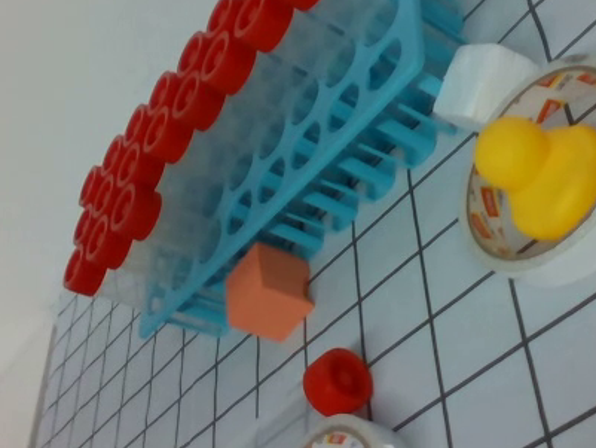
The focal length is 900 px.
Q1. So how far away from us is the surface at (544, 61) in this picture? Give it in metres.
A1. 0.378 m.

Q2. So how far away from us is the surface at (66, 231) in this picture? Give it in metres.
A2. 0.900 m.

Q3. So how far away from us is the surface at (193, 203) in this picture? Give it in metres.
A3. 0.487 m.

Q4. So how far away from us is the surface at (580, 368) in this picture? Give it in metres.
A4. 0.304 m.

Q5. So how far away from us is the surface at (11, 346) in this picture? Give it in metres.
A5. 1.059 m.

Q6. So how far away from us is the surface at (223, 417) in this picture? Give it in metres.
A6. 0.507 m.

